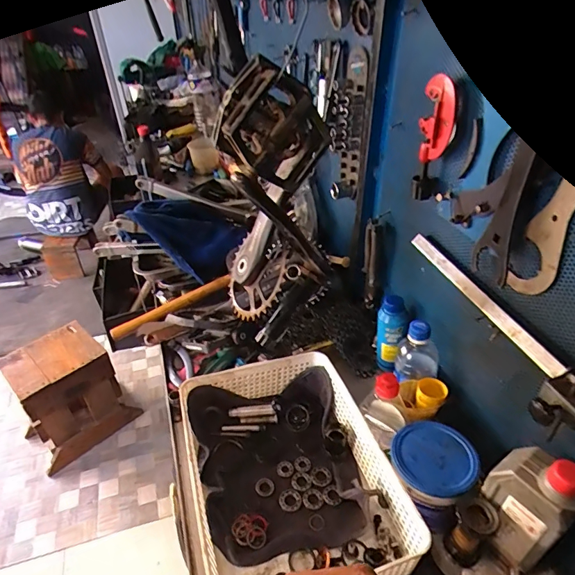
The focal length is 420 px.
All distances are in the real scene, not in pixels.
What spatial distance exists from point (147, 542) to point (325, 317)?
3.455 feet

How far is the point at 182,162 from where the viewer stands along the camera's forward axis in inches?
63.34

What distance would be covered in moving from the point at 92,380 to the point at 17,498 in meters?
0.479

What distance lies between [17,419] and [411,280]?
1.690 meters

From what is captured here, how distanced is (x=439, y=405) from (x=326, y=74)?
0.615 metres

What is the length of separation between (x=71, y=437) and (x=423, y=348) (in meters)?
1.402

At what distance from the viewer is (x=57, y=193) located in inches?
85.95

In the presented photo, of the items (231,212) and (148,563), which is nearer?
(231,212)

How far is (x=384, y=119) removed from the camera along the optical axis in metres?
0.676

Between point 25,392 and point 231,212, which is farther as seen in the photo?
point 25,392

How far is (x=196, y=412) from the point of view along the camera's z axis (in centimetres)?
64.6

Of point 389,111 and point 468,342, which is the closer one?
point 468,342

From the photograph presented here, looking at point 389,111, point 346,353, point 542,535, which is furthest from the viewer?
point 346,353

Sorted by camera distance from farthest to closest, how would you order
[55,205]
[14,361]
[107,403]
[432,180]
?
1. [55,205]
2. [107,403]
3. [14,361]
4. [432,180]

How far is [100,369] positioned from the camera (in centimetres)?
145.0

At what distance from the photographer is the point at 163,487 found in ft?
4.741

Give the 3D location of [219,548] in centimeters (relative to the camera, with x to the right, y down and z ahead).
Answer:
(-8.5, 32.8, 51.2)

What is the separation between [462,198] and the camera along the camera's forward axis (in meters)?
0.515

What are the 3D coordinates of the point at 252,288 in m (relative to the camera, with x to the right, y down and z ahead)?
(-0.048, 0.002, 0.562)

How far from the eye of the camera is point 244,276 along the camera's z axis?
22.00 inches

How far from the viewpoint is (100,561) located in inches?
49.84

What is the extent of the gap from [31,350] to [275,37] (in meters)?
1.254

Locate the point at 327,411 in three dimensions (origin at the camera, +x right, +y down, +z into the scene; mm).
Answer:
(63, 199, 664)
